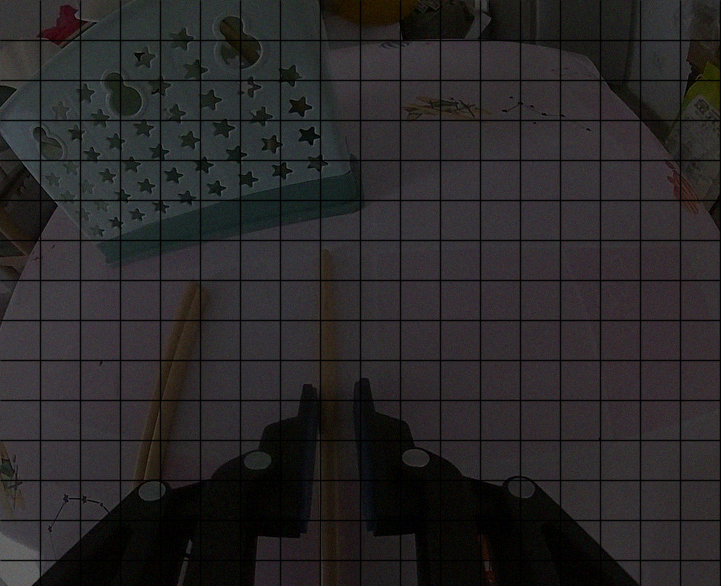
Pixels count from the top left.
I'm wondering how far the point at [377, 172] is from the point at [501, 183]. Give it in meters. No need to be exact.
0.07 m
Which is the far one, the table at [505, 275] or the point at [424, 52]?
the point at [424, 52]
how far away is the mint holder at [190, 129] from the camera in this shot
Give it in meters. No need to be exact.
0.13 m
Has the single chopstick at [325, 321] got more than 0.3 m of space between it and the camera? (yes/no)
no
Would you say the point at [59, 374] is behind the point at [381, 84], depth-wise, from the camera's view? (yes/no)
no
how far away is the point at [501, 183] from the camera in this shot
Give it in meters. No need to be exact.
0.18 m
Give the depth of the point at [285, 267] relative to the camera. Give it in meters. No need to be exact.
0.17 m
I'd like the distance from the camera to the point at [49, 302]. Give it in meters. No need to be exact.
0.20 m
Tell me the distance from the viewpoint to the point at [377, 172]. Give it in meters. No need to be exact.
0.20 m
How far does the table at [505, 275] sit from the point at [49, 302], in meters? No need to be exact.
0.32 m
